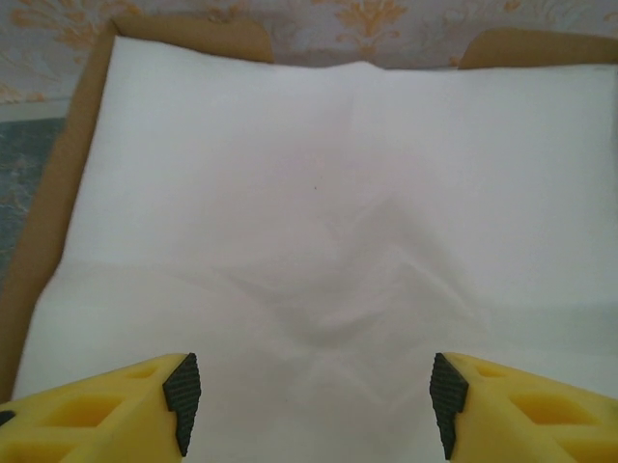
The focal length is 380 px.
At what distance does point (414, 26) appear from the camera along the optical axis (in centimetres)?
19.7

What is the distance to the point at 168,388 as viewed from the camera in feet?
0.252

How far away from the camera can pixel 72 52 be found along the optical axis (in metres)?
0.197

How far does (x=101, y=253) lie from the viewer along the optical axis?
0.133m

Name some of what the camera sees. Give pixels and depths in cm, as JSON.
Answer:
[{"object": "cardboard box", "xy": [48, 222], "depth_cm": 13.1}]

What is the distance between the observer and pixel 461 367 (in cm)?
8.1

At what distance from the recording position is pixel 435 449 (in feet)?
0.359

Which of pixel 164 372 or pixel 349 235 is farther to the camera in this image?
pixel 349 235

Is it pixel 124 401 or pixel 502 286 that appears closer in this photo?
pixel 124 401

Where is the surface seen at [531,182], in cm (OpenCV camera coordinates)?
(7.9, -1.7, 13.6)

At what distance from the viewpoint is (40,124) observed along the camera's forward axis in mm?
202

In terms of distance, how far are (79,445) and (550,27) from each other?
263mm

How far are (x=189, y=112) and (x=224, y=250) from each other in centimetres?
5.9

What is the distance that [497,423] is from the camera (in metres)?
0.062

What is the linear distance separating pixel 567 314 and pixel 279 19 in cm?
17.8

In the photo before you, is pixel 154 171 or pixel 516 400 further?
pixel 154 171

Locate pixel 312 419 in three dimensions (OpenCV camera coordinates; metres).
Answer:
(0.000, 0.058, 0.114)

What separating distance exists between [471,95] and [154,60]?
128 mm
